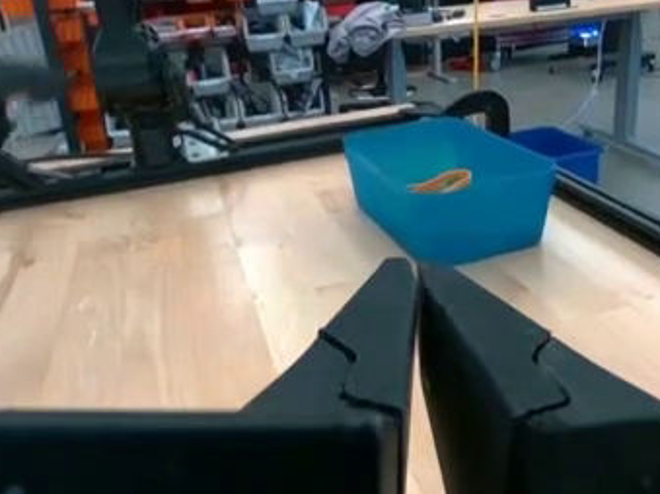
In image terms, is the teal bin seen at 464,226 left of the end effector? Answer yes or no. no
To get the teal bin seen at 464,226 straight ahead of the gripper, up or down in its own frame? down
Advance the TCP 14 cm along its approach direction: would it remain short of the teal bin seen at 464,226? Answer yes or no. yes
